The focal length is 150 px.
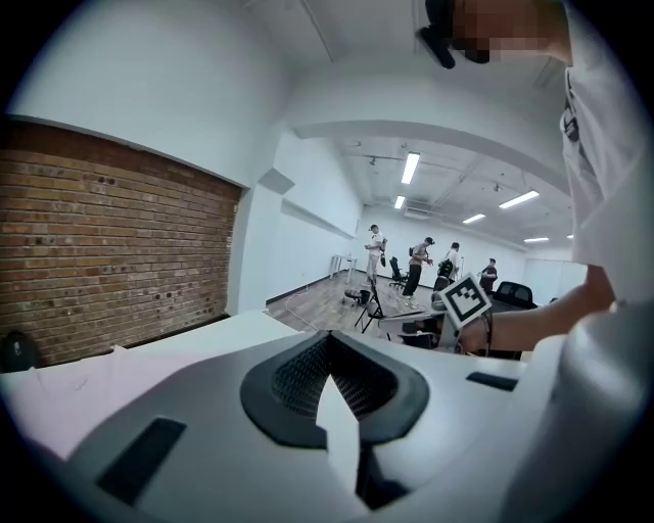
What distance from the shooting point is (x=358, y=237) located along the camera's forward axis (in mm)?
6037

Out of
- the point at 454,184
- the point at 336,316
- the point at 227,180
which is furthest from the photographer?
the point at 454,184

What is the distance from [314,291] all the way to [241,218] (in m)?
2.115

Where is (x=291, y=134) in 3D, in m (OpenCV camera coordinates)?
(-0.350, -1.215, 1.274)

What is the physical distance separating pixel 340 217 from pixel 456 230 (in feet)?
15.190

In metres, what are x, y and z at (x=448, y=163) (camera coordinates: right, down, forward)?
(2.503, -1.927, 2.423)

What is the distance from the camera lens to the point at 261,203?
4.529ft

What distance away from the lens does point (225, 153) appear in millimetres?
945

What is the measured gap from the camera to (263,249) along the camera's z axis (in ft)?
5.048

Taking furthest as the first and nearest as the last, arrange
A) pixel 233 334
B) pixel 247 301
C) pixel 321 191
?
1. pixel 321 191
2. pixel 247 301
3. pixel 233 334

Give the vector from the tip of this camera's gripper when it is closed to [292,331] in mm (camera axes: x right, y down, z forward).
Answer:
(-115, 181, 339)

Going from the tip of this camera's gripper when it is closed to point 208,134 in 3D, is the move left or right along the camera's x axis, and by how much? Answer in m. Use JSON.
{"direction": "left", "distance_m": 0.850}

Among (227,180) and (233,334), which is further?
(227,180)

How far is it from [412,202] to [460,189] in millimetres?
1985

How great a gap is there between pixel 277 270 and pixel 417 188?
175.58 inches

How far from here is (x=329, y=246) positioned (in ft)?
12.977

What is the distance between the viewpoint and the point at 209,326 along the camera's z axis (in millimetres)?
350

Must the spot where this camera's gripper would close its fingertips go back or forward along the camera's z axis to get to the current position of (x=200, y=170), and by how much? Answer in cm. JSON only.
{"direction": "forward", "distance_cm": 74.2}

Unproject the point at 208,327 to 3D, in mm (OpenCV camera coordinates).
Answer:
(-328, 197, 346)

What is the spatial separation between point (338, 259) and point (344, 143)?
10.581 feet

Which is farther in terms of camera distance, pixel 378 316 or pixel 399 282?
pixel 399 282

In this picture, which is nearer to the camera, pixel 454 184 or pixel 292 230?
pixel 292 230

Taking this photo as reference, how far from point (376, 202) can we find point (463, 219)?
3.359 metres

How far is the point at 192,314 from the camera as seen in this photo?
1.065 m

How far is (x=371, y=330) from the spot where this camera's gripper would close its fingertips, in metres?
2.182

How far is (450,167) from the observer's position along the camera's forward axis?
248.6 centimetres

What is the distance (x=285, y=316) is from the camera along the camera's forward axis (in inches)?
75.02
